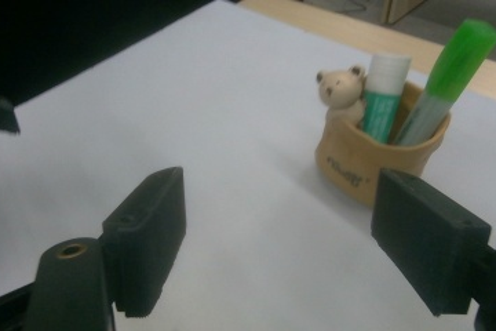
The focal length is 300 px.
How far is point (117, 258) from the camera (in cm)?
6.5
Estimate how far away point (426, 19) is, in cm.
160.9
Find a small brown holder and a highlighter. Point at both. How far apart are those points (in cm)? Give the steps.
Small brown holder: pixel (352, 156), depth ≈ 21.2 cm
Highlighter: pixel (471, 43), depth ≈ 16.2 cm
Difference in the image plane ≈ 7.8 cm
Depth difference = 21.2 − 16.2 = 5.0 cm
Straight-line distance = √(difference in the image plane² + depth difference²) = √(7.8² + 5.0²) = 9.3 cm
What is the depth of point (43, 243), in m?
0.26
